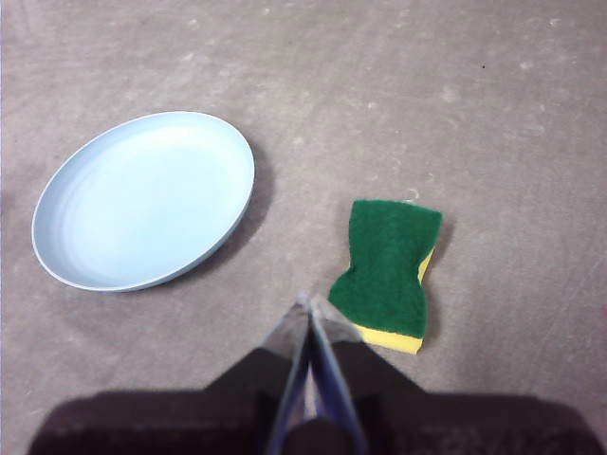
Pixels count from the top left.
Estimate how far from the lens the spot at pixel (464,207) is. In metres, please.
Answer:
0.351
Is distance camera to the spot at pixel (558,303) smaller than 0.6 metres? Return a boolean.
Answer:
True
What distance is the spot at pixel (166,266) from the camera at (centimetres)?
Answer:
35.1
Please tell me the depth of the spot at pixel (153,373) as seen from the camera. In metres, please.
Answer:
0.309
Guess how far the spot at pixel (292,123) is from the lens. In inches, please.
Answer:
17.3
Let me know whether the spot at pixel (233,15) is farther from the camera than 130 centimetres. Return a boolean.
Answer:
False
